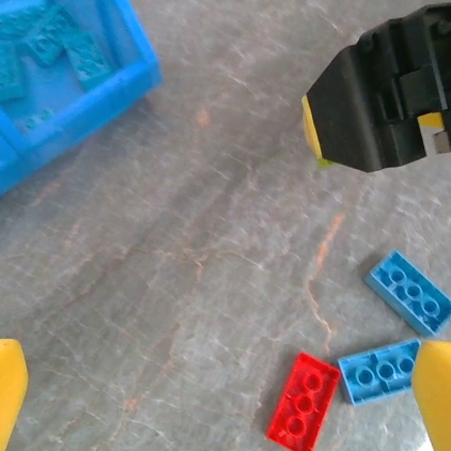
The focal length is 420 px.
Query: If someone said the red flat studded brick located at (302, 413) is to the right of the light blue flat brick located at (380, 371) in this photo, would they be right?
[A] yes [B] no
Result: [B] no
Query: Scanning the image from right to left, would you reach the red flat studded brick located at (302, 413) after or before the gripper?
[A] after [B] before
Result: [B] before
Query: Suppose a fan blew on the light blue flat brick located at (380, 371) from the side that faces the centre of the picture. Which way would it get pushed, right or left?
[A] right [B] left
Result: [A] right
